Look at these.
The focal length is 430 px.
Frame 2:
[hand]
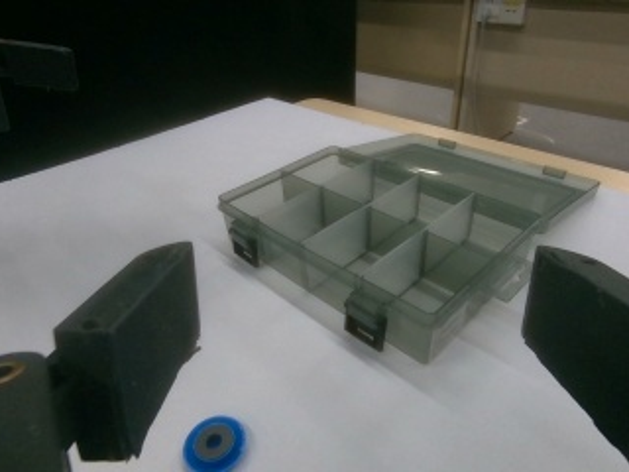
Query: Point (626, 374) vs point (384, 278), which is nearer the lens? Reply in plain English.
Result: Of point (626, 374) and point (384, 278), nearest the camera position is point (626, 374).
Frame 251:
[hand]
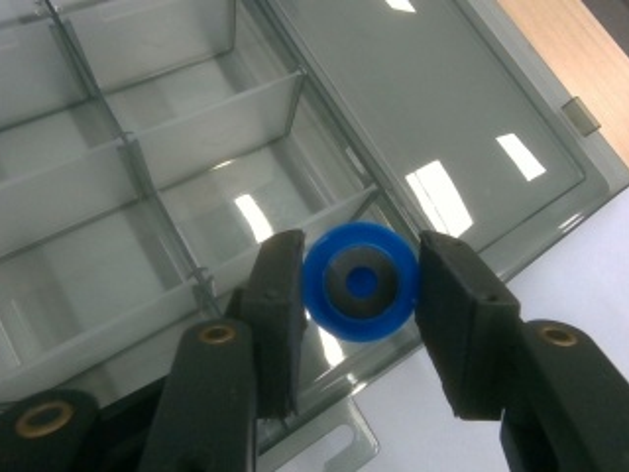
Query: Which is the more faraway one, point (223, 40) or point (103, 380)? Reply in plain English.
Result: From the camera's viewpoint, the farther of point (223, 40) and point (103, 380) is point (223, 40).
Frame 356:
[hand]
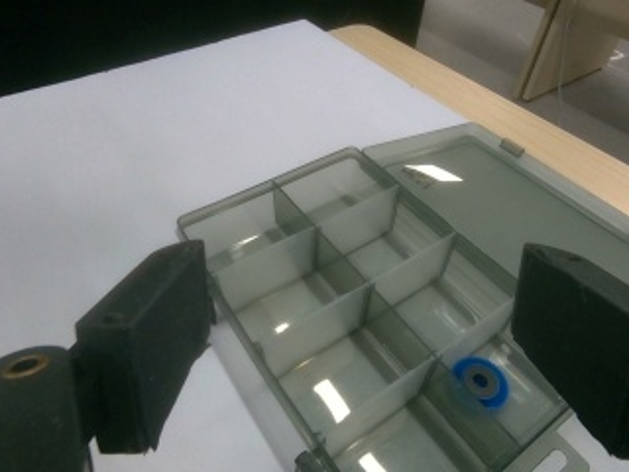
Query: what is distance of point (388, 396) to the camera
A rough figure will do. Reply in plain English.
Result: The depth of point (388, 396) is 184 mm.
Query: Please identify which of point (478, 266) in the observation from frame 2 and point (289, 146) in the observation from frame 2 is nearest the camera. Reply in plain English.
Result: Between point (478, 266) in the observation from frame 2 and point (289, 146) in the observation from frame 2, the lens is nearest to point (478, 266) in the observation from frame 2.
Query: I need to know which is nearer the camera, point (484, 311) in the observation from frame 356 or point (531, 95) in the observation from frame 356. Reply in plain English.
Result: Between point (484, 311) in the observation from frame 356 and point (531, 95) in the observation from frame 356, the one more in the foreground is point (484, 311) in the observation from frame 356.
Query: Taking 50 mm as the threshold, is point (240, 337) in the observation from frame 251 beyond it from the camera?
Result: yes
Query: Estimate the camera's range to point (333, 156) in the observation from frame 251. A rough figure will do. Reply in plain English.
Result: The image puts point (333, 156) in the observation from frame 251 at a depth of 185 mm.
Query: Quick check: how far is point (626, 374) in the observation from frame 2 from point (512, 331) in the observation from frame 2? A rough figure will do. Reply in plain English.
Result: Between point (626, 374) in the observation from frame 2 and point (512, 331) in the observation from frame 2, the distance is 198 mm.
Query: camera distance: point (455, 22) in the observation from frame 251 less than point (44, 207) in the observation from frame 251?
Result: no
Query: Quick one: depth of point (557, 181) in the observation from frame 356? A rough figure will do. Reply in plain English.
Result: From where the picture was taken, point (557, 181) in the observation from frame 356 is about 321 mm away.
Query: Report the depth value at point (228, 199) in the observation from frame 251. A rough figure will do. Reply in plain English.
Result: Point (228, 199) in the observation from frame 251 lies at roughly 171 mm from the camera.
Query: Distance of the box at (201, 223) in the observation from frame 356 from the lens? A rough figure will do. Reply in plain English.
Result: The box at (201, 223) in the observation from frame 356 is at a depth of 252 mm.
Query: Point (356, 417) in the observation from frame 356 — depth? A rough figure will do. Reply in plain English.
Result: By my estimate, point (356, 417) in the observation from frame 356 is 177 mm from the camera.
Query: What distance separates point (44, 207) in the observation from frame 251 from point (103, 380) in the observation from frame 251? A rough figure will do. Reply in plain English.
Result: The distance of point (44, 207) in the observation from frame 251 from point (103, 380) in the observation from frame 251 is about 59 mm.
